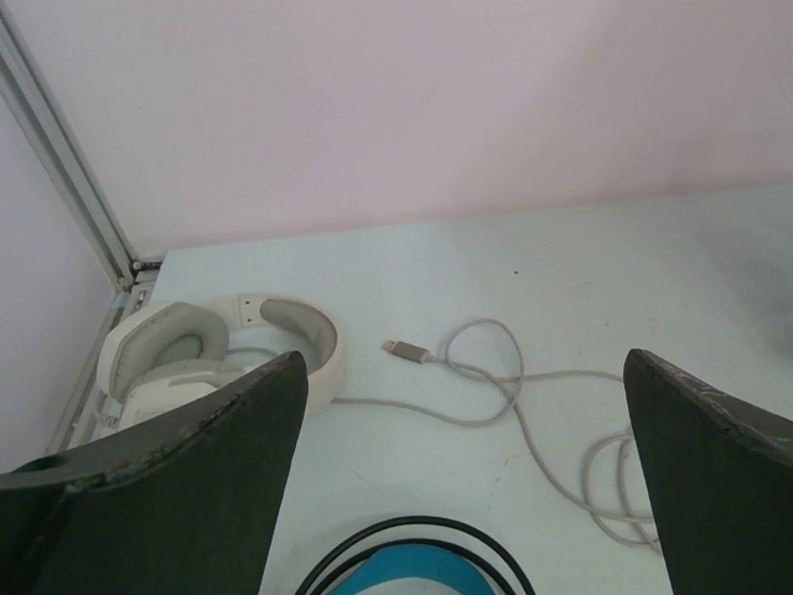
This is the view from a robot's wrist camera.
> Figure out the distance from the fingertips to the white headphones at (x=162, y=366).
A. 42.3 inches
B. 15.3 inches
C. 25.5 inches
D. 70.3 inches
B. 15.3 inches
